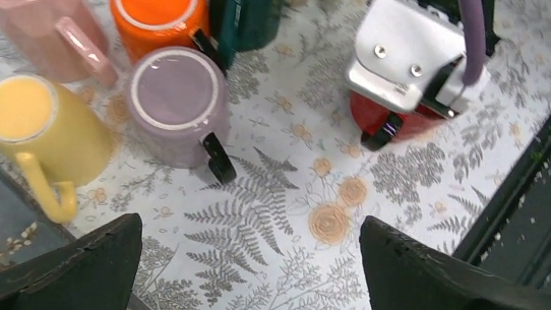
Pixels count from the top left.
Looking through the back of a transparency of this image, is the orange mug at pixel (x=158, y=0) on the right or left of the yellow mug at pixel (x=43, y=127)?
Options: right | left
-> left
If this image loads line by line from the bottom up, which of the yellow mug at pixel (x=43, y=127) or the orange mug at pixel (x=158, y=0) appears on screen first?
Options: the yellow mug | the orange mug
-> the yellow mug
As the wrist camera sees it, which direction, right or left, takes the gripper away from contact with the lavender mug at pixel (x=178, y=89)?
Options: left | right
-> right
If a strip of tape covers one side edge of the picture far enough to hide the yellow mug at pixel (x=43, y=127) but not the orange mug at pixel (x=158, y=0), which edge is it on: right or left?
Options: left | right
-> left
